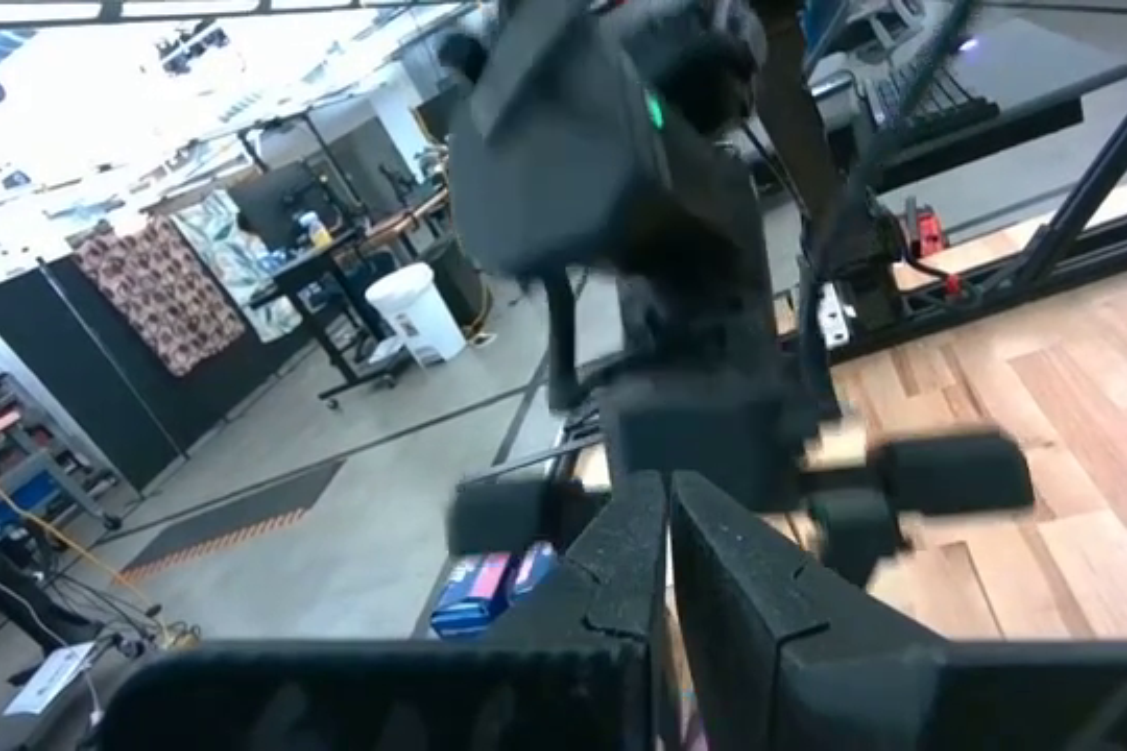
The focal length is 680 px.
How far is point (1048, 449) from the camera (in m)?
0.488
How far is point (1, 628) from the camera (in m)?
3.690
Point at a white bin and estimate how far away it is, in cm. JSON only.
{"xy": [405, 301], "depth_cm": 428.8}
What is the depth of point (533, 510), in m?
0.227
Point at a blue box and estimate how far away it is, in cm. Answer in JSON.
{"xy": [470, 603], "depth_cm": 36.1}
